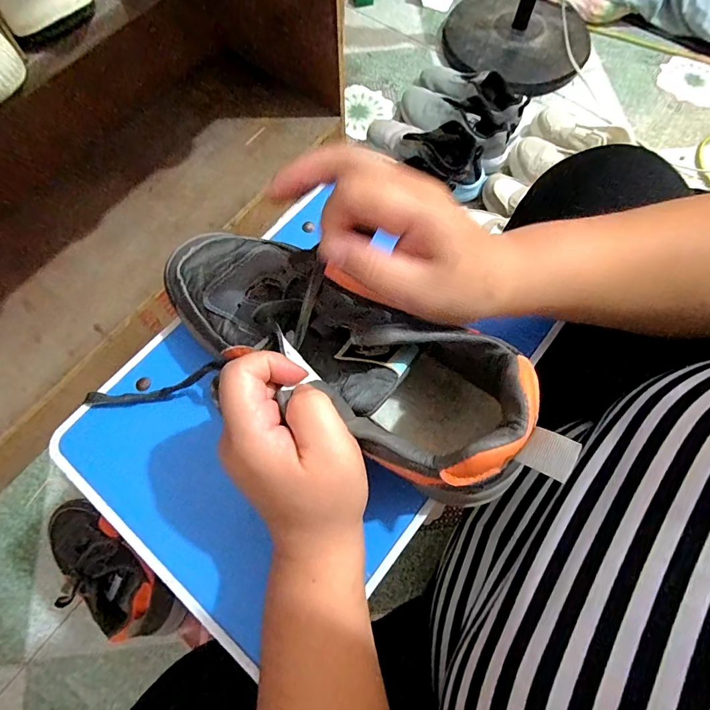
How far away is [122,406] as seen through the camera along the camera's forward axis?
292 millimetres

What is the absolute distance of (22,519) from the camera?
67.4 cm

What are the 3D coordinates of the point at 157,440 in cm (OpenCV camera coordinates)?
(-14.4, 6.2, 28.8)

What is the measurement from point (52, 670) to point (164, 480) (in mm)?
599

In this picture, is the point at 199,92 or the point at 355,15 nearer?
the point at 199,92

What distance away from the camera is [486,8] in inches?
40.54

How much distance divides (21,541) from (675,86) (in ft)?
5.577

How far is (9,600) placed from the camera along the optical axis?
63.3 centimetres

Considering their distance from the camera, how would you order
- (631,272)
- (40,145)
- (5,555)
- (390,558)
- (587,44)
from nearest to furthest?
(631,272), (390,558), (5,555), (40,145), (587,44)

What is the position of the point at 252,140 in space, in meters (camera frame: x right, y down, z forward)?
(-0.211, -0.440, 0.813)

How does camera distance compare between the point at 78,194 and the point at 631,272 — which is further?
the point at 78,194

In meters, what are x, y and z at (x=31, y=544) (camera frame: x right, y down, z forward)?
(-0.539, 0.316, 0.661)

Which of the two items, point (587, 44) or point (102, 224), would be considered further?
point (587, 44)

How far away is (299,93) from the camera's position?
0.834 metres

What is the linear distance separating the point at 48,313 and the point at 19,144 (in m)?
0.337

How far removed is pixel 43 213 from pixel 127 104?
27.6 centimetres

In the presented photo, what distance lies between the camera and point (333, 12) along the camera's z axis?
66.1cm

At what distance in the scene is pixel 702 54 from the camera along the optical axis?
0.968m

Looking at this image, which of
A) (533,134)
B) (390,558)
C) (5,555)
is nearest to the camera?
(390,558)

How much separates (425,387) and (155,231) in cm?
67.8

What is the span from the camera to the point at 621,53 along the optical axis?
3.349 ft

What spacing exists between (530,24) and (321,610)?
52.51 inches

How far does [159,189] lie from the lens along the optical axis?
78.3 centimetres
